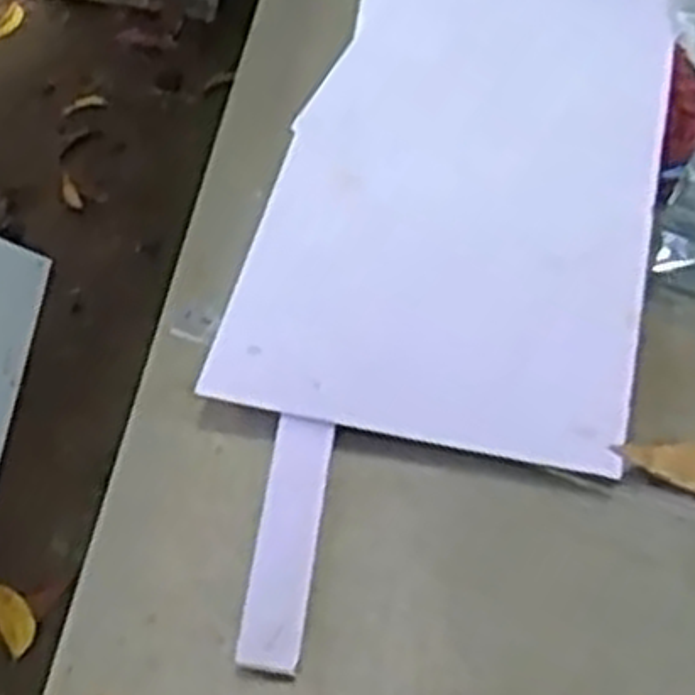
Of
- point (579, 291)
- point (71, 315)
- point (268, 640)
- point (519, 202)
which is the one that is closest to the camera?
point (268, 640)

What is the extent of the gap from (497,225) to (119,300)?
1.10m

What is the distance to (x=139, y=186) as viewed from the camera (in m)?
1.94

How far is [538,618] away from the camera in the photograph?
59.9cm

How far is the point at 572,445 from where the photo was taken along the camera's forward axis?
0.65 m

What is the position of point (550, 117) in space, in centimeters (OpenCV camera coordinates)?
(13.1, -14.9, 84.5)

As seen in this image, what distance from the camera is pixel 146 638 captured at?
1.856ft

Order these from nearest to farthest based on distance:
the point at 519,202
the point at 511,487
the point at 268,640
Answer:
the point at 268,640 < the point at 511,487 < the point at 519,202

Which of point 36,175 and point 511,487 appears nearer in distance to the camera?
point 511,487

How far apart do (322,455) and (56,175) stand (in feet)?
4.53

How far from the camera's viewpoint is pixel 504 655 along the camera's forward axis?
1.912 ft

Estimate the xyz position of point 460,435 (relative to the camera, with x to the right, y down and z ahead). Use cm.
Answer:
(5.6, 4.4, 64.4)

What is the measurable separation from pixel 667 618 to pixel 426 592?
0.11 metres

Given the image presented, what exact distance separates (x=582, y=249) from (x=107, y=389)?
1098 millimetres

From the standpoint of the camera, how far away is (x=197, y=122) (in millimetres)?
1998

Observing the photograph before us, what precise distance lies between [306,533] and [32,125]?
1495mm

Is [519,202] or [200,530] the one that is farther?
[519,202]

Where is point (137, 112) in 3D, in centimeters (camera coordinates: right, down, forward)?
(-33.4, -37.4, 201.0)

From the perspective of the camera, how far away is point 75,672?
0.56m

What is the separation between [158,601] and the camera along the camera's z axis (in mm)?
579

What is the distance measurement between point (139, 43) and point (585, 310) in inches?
58.67

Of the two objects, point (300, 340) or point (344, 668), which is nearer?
point (344, 668)

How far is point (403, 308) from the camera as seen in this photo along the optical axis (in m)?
0.71
